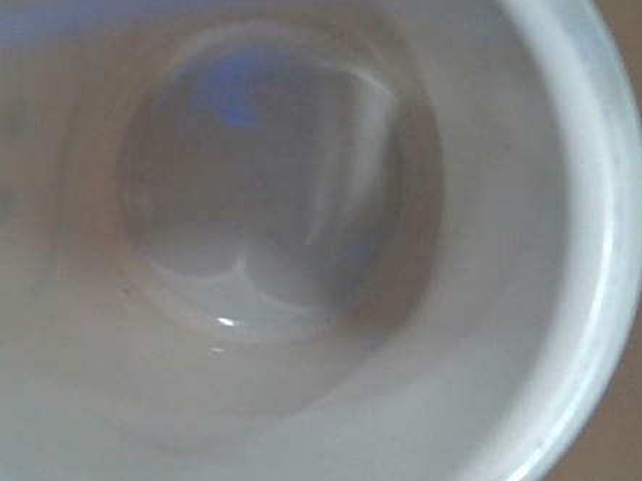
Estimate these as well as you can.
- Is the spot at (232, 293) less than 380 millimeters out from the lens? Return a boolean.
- True
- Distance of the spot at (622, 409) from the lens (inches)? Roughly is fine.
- 7 inches.
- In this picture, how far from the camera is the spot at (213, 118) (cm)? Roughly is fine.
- 14 centimeters.
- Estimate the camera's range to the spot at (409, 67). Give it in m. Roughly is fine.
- 0.14 meters.
